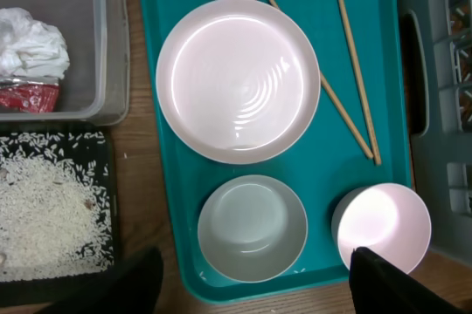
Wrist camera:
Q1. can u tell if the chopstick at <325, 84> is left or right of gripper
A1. right

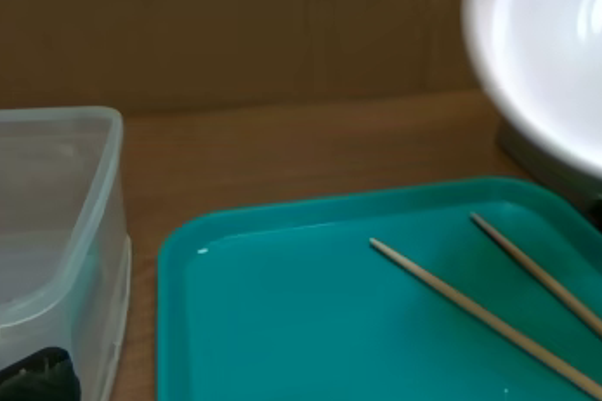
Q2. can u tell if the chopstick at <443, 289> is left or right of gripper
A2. right

